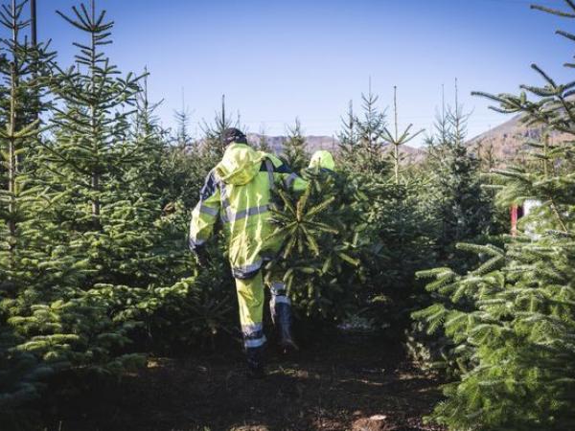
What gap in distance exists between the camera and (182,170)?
1365cm

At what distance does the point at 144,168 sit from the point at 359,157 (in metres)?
5.50

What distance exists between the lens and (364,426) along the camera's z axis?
3.94 meters

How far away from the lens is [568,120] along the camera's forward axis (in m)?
3.46

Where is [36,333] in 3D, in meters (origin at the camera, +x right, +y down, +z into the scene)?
(-2.16, 1.02, 4.02)

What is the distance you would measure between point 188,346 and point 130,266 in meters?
1.43

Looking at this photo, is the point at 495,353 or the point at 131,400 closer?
the point at 495,353

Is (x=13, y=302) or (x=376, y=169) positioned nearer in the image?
(x=13, y=302)

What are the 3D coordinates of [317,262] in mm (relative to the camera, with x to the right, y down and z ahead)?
(343, 539, 5295)

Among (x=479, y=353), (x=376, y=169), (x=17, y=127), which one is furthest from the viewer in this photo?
(x=376, y=169)

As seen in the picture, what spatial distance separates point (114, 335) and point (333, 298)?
9.13 ft

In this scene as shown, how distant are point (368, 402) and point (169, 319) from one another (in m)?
2.81

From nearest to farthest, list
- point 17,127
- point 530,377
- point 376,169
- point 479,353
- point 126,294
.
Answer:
point 530,377
point 479,353
point 126,294
point 17,127
point 376,169

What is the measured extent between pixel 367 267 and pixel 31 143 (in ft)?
16.0

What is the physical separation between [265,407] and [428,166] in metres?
16.7

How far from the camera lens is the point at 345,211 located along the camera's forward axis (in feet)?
16.3

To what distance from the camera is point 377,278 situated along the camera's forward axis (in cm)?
621

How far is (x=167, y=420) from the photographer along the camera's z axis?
4223mm

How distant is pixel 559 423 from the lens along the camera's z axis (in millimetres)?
2661

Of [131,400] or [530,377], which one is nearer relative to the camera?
[530,377]

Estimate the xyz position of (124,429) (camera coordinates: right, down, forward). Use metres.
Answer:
(-1.43, 1.88, 4.10)

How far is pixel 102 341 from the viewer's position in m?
4.22

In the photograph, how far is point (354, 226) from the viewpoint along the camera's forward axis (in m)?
5.57
